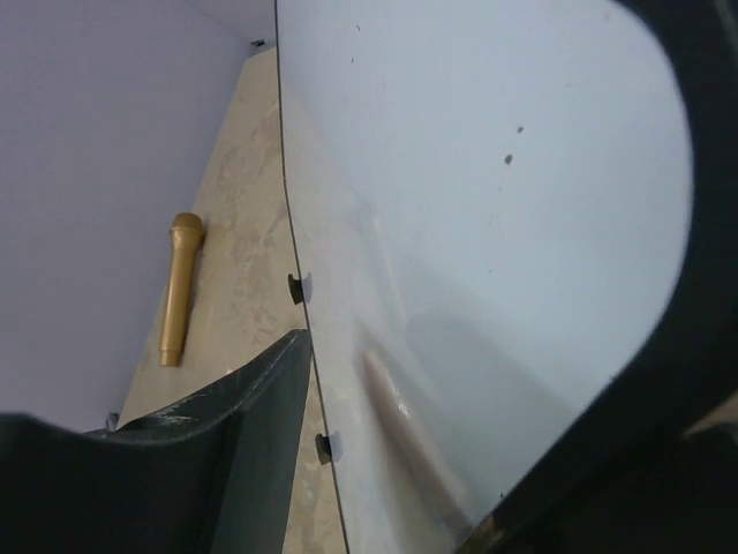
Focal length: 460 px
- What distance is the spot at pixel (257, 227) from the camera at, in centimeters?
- 56.4 centimeters from the camera.
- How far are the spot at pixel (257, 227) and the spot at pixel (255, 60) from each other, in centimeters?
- Just about 35.4 centimeters.
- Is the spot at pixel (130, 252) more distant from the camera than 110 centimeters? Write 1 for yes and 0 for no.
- 0
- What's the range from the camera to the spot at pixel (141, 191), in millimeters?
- I'd say 772 millimeters.
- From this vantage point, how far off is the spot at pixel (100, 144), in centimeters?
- That's 72.4 centimeters.
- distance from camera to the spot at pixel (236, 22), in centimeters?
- 74.7 centimeters, roughly.
